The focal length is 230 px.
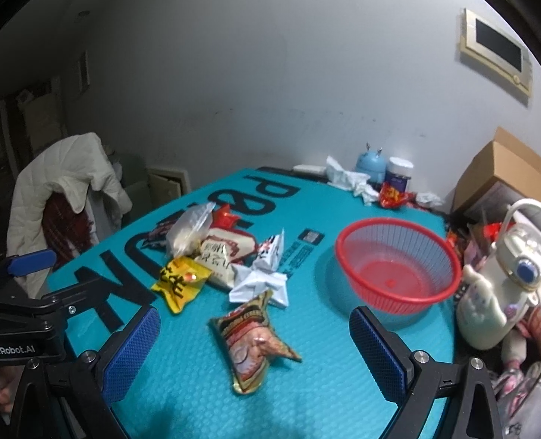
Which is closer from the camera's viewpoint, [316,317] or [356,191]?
[316,317]

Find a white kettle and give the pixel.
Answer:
[513,268]

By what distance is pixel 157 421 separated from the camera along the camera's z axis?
0.130 m

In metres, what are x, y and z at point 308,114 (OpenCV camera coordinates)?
(0.116, -0.313, 0.629)

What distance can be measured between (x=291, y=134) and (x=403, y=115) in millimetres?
349

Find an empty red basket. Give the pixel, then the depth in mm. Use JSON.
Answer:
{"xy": [398, 265], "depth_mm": 321}

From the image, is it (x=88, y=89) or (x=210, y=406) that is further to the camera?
(x=88, y=89)

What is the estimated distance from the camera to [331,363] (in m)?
0.197

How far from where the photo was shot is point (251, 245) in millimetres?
314

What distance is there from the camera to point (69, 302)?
0.086 meters

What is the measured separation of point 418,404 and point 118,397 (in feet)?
0.328

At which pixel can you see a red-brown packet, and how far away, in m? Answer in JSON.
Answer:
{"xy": [254, 343], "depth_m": 0.176}

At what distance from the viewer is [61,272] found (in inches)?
11.14

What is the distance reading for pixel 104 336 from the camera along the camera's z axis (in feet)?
0.666

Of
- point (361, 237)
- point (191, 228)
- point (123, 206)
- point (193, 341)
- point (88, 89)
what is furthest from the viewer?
point (88, 89)

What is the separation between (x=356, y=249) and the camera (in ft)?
1.070

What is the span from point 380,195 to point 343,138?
0.713ft

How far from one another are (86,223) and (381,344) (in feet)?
2.941

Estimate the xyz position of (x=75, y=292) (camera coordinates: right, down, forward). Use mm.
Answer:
(-115, 41, 94)

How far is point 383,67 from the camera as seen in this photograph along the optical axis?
1.480ft
